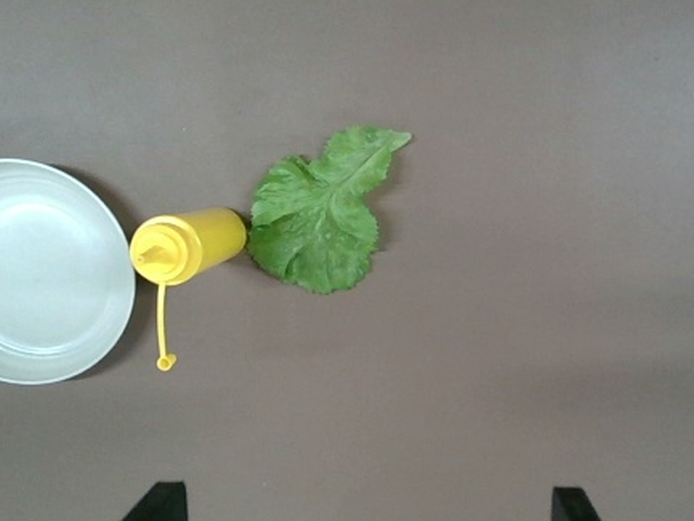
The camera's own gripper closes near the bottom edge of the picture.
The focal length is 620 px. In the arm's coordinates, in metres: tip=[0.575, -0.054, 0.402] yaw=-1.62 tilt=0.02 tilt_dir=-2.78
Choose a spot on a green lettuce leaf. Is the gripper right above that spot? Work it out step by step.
Green lettuce leaf: pixel (313, 236)
Where the gripper would land: (396, 283)
Offset right in the image ≈ -0.071 m
Offset up in the image ≈ 0.045 m
Image right, in the arm's axes = (cos(yaw), sin(yaw)) = (cos(-1.62), sin(-1.62)) = (-0.049, -0.999)
Image up, in the arm's axes = (-sin(yaw), cos(yaw)) = (0.999, -0.049)
Move = offset right · image right + offset up · image up = -0.071 · (-0.049, -0.999) + 0.045 · (0.999, -0.049) = (0.048, 0.069) m
Target = tip + move = (0.575, -0.054) + (0.048, 0.069) = (0.623, 0.015) m
Distance to move = √(0.048² + 0.069²) = 0.084 m
Lined up (within 0.02 m)? 0.084 ≥ 0.02, so no
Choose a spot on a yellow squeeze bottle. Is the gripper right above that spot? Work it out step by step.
Yellow squeeze bottle: pixel (175, 247)
Where the gripper would land: (396, 283)
Offset right in the image ≈ -0.142 m
Offset up in the image ≈ 0.048 m
Image right, in the arm's axes = (cos(yaw), sin(yaw)) = (cos(-1.62), sin(-1.62)) = (-0.049, -0.999)
Image up, in the arm's axes = (-sin(yaw), cos(yaw)) = (0.999, -0.049)
Move = offset right · image right + offset up · image up = -0.142 · (-0.049, -0.999) + 0.048 · (0.999, -0.049) = (0.055, 0.140) m
Target = tip + move = (0.575, -0.054) + (0.055, 0.140) = (0.630, 0.086) m
Distance to move = √(0.055² + 0.140²) = 0.150 m
Lined up (within 0.02 m)? 0.150 ≥ 0.02, so no
